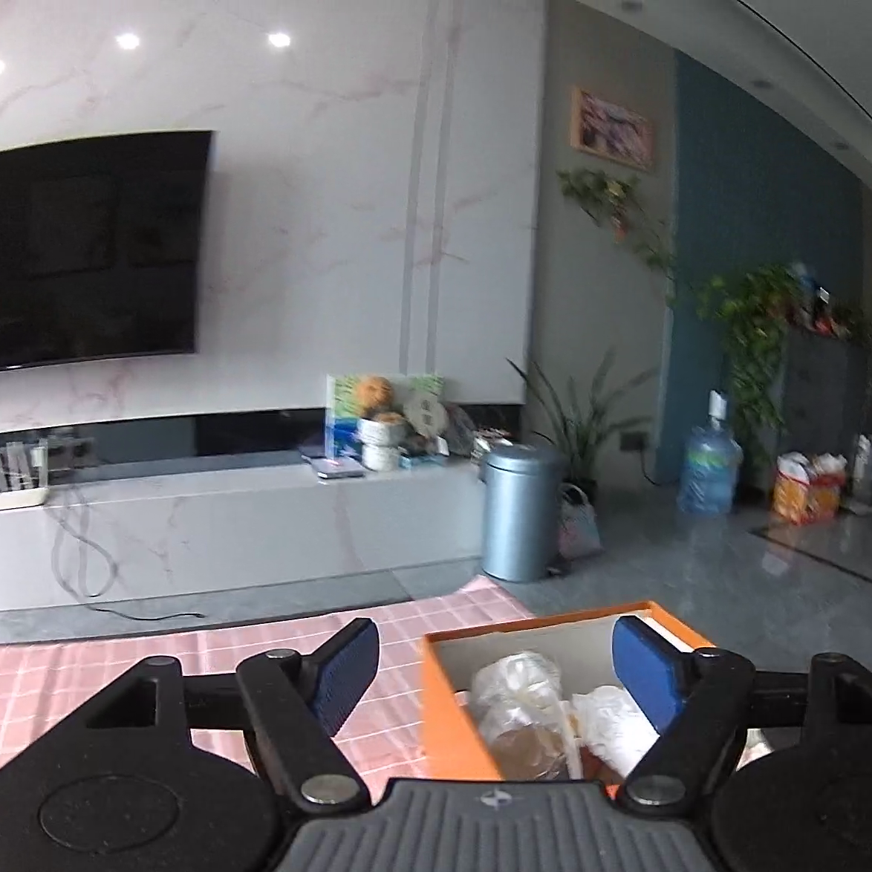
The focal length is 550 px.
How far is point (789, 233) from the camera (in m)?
2.611
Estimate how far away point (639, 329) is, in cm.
227.6
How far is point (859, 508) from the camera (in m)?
2.659
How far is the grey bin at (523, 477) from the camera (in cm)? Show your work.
Actual size: about 22.9 cm
Edge pixels: (484, 513), (558, 513)
Size in pixels = 558 - 484 = 74 px
Depth = focal length * actual size / size in pixels = 550 * 22.9 / 74 = 170.2 cm
